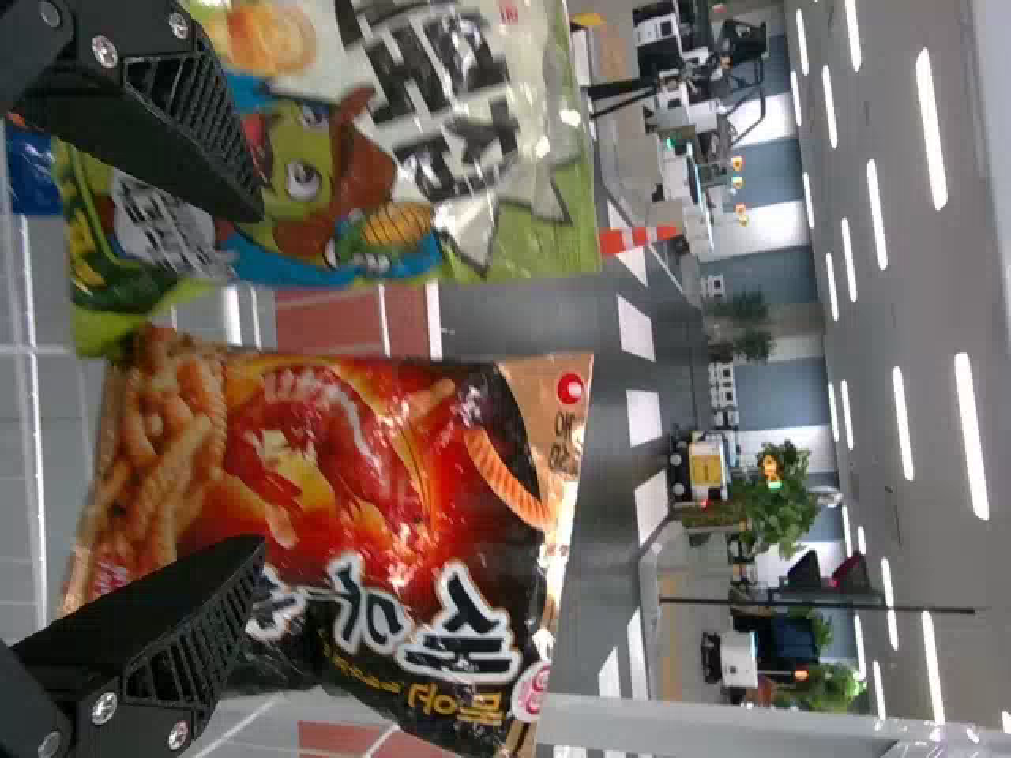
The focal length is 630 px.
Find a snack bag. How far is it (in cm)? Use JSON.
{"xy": [405, 488], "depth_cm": 22.8}
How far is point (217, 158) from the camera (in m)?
0.137
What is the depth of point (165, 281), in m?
0.244
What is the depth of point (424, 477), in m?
0.230
